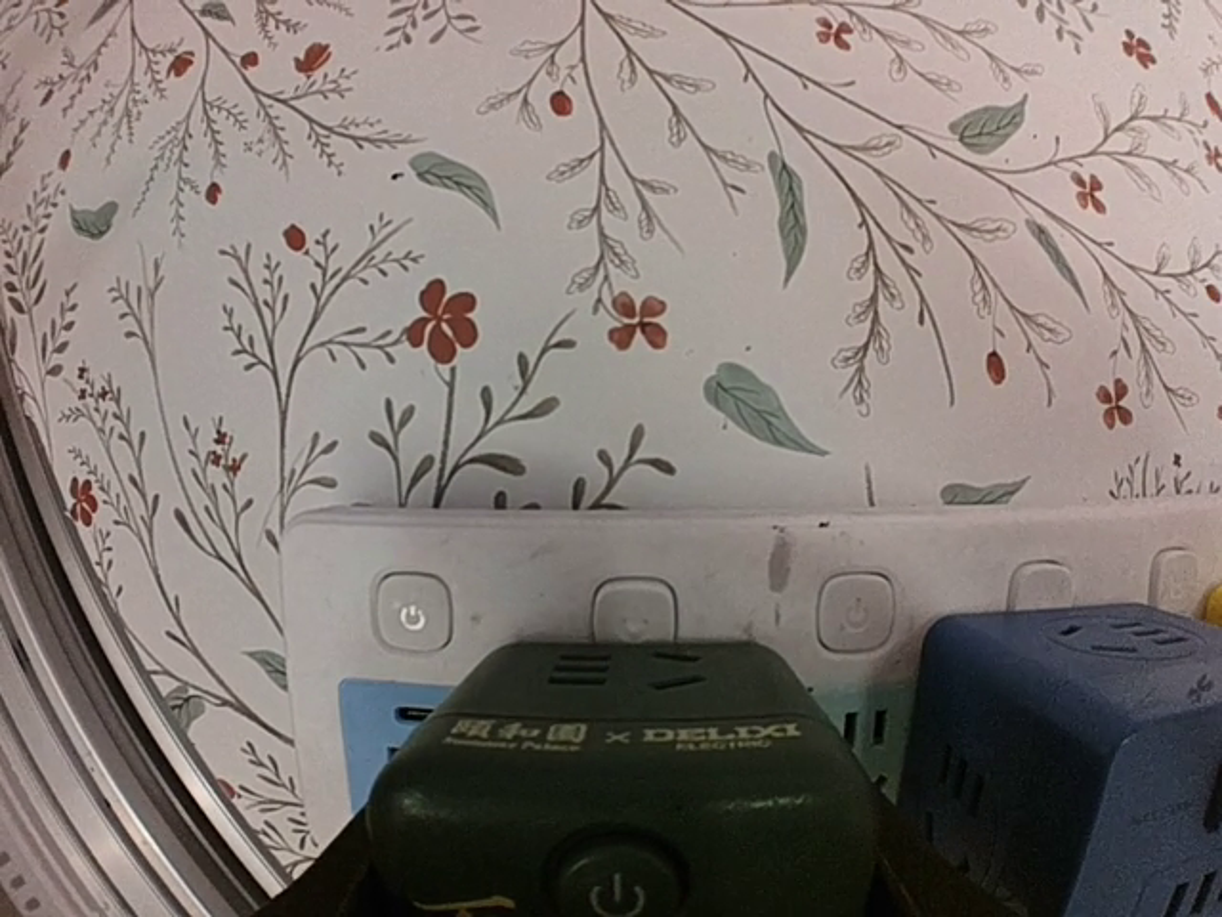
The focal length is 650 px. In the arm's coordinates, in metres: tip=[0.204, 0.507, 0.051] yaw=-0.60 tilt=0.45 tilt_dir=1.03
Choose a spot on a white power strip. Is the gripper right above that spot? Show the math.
White power strip: at (401, 597)
Spot straight below the gripper: (625, 686)
Error right in the picture: about -0.041 m
Error up in the picture: about 0.028 m
Picture right, in the arm's axes = (cos(yaw), sin(yaw)) = (cos(-0.60), sin(-0.60)) = (0.825, -0.565)
Picture up, in the arm's axes = (-sin(yaw), cos(yaw)) = (0.565, 0.825)
Move = error right * picture right + error up * picture up = -0.041 * (0.825, -0.565) + 0.028 * (0.565, 0.825) = (-0.018, 0.046) m
Goal = tip + move = (0.204, 0.507) + (-0.018, 0.046) = (0.186, 0.553) m
Distance to move = sqrt((-0.018)^2 + 0.046^2) = 0.049 m
Lined up (within 0.02 m)? 0.049 >= 0.02, so no
